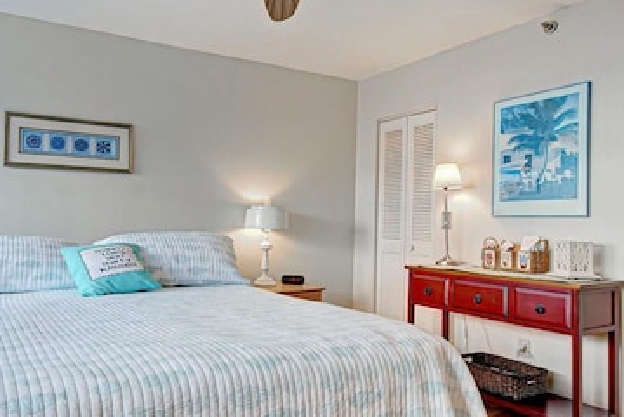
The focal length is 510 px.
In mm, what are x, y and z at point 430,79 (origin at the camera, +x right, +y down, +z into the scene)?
(880, -982, 4161)

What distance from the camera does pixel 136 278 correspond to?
2.62 metres

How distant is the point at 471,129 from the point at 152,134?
227 centimetres

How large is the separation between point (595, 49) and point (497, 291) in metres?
1.47

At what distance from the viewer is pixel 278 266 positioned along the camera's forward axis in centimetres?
420

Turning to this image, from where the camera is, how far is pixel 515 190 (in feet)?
11.5

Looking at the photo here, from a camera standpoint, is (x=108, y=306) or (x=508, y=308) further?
(x=508, y=308)

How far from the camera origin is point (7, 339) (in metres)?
1.46

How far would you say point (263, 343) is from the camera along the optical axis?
1539mm

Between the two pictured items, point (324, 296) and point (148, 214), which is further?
point (324, 296)

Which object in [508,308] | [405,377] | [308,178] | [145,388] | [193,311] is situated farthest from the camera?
[308,178]

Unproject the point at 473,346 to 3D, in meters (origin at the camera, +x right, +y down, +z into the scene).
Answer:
(1.12, 0.99, 3.72)

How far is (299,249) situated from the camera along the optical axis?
14.2 ft

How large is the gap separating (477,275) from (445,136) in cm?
126

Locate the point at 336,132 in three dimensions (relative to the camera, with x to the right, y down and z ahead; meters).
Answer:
(0.19, -0.66, 4.64)

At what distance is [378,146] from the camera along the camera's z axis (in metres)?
4.60

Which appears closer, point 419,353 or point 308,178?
point 419,353

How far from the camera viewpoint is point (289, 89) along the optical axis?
435cm

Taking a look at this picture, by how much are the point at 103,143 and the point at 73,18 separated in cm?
80

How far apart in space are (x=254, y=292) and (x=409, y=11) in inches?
77.3

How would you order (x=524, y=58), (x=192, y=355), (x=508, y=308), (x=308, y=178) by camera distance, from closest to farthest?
(x=192, y=355) < (x=508, y=308) < (x=524, y=58) < (x=308, y=178)

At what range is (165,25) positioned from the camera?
3.34 metres

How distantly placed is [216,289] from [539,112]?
2269 mm
